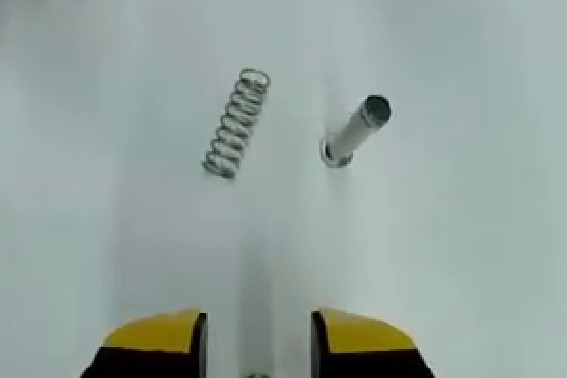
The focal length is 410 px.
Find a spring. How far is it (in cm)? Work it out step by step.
Position in the image: (226, 149)
Edges: (216, 175), (259, 71)
Apparent size = √((259 − 216)² + (175 − 71)²) = 113 px
Real size ≈ 5.6 cm
Depth = focal length × real size ÷ apparent size = 410 × 5.6 ÷ 113 = 20.3 cm
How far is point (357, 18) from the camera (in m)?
0.22
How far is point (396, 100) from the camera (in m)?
0.20
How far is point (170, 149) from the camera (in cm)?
18.9
